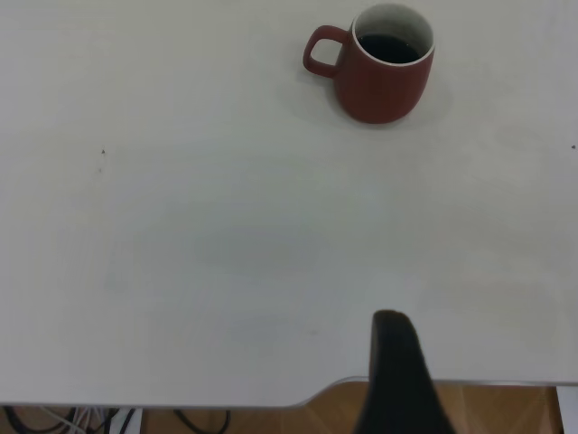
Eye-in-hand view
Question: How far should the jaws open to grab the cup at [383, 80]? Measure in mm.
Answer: The estimated width of the cup at [383, 80] is 113 millimetres.

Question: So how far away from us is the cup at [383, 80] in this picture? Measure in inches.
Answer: The cup at [383, 80] sits 20.5 inches from the camera.

